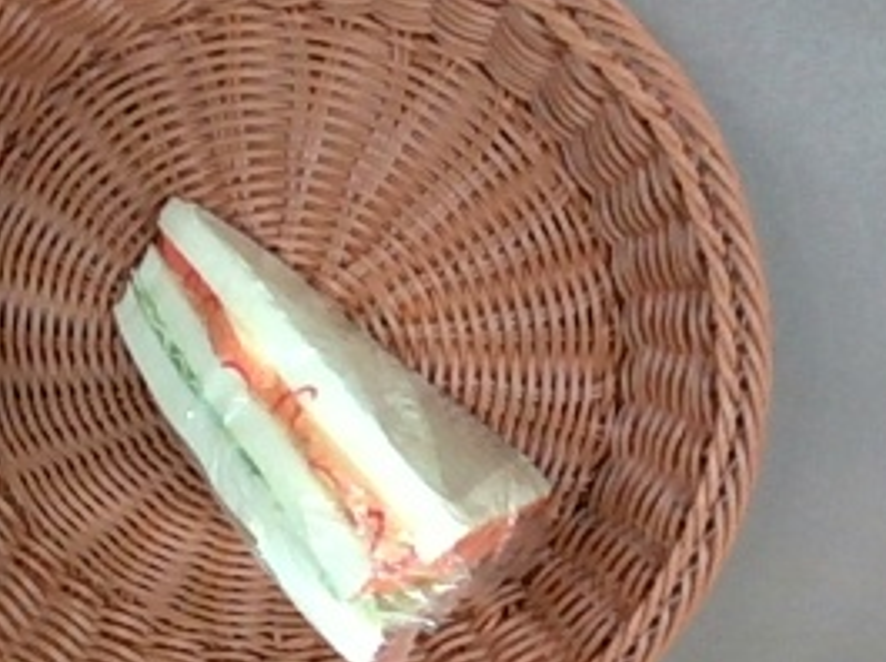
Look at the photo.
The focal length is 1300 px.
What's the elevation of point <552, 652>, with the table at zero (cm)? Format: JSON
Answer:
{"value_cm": 4.3}
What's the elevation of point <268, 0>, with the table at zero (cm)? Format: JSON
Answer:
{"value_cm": 1.8}
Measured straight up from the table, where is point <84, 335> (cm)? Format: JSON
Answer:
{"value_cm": 1.5}
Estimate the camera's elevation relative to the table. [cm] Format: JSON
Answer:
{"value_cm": 42.5}
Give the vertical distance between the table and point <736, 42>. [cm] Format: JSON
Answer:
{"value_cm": 0.0}
